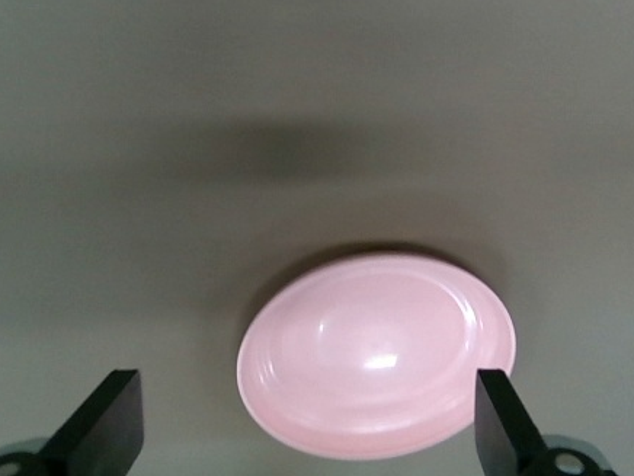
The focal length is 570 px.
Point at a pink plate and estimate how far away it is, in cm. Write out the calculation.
Pixel: (359, 361)
Edges: (239, 356), (514, 356)
Apparent size = 514 - 239 = 275 px
True size: about 19.6 cm
Depth = focal length * true size / apparent size = 570 * 19.6 / 275 = 40.6 cm
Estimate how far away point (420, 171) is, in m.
0.354
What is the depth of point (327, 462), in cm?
48.5
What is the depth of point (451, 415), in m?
0.442
